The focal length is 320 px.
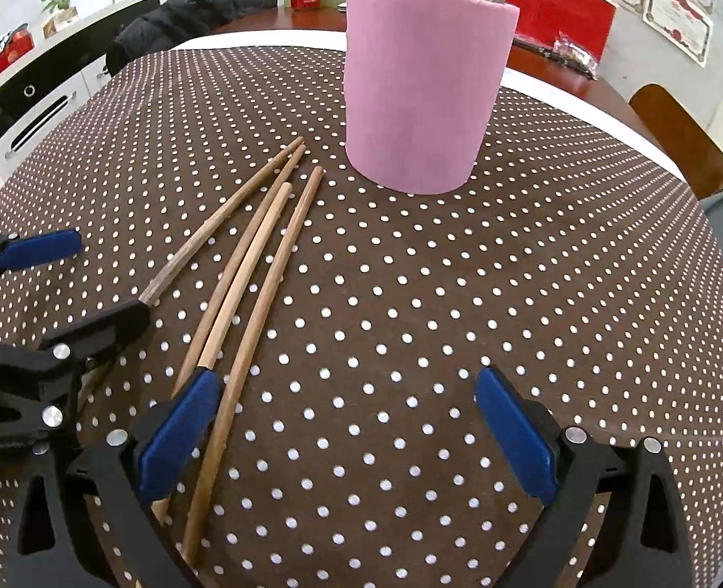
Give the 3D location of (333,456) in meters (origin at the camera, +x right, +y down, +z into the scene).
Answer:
(-0.010, 0.058, 0.103)

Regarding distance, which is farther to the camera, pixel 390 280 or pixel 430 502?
pixel 390 280

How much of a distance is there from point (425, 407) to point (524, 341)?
0.177ft

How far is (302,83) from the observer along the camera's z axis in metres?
0.236

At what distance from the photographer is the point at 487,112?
0.135m

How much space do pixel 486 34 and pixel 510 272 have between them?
0.110 m

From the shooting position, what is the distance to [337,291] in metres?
0.136

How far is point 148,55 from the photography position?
298 millimetres

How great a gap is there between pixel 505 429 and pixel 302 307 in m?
0.091

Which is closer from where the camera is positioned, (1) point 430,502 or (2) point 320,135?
(1) point 430,502

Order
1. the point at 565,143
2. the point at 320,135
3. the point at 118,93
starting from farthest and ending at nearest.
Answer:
the point at 118,93
the point at 565,143
the point at 320,135

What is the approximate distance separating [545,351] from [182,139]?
0.872ft

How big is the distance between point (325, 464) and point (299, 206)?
11.9 centimetres

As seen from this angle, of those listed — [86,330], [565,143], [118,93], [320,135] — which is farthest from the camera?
[118,93]

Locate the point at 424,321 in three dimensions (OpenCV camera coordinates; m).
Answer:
(0.026, 0.011, 0.130)

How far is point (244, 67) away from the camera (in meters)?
0.260

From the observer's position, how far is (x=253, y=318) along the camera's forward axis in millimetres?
123

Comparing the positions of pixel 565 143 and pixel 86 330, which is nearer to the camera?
pixel 86 330

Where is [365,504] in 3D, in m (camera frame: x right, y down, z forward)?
(0.002, 0.074, 0.094)

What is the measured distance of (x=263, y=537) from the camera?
85mm

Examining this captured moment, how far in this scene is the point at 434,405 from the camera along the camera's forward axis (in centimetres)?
11.4

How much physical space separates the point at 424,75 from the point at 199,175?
142mm

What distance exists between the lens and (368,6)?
9.1cm
